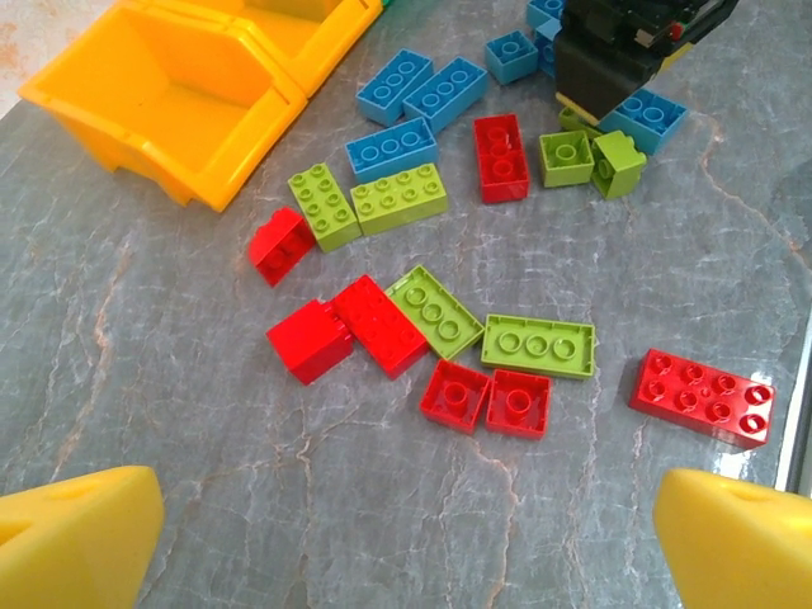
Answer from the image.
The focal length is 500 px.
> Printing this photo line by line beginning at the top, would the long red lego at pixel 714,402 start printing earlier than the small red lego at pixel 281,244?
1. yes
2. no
2. no
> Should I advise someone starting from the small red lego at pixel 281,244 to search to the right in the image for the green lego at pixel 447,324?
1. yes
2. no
1. yes
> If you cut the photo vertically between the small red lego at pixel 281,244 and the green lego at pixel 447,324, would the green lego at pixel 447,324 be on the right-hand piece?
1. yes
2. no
1. yes
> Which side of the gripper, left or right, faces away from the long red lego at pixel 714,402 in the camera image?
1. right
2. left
2. left
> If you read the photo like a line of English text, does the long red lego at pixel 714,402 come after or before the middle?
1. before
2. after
2. after
